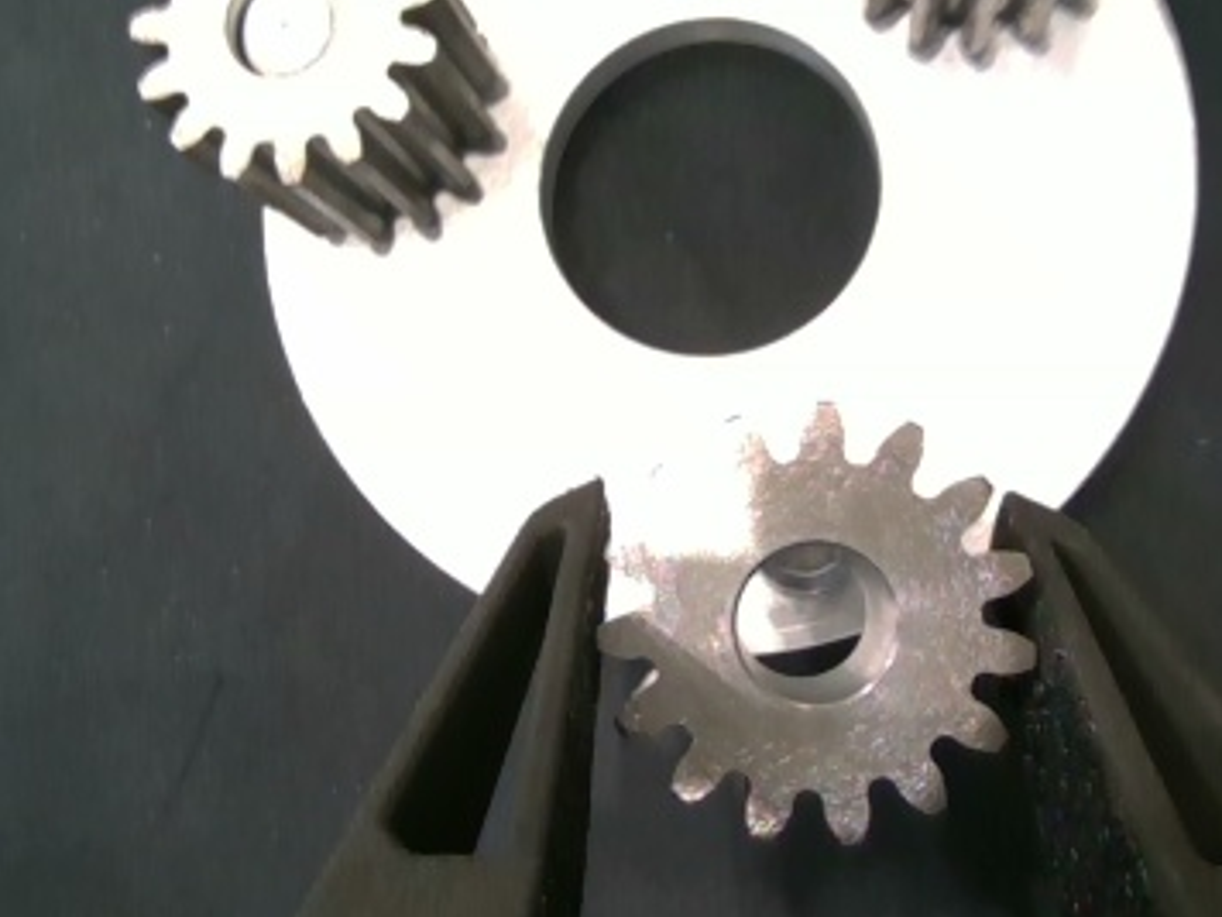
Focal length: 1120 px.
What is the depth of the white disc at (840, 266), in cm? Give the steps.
Real size ≈ 13.5 cm
Opposite edges: (269, 266), (1185, 266)
Size in the image = 1185 - 269 = 916 px
Depth = focal length * real size / size in the image = 1120 * 13.5 / 916 = 16.5 cm
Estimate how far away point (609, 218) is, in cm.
17.3
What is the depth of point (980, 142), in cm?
16.0
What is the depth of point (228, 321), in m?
0.181
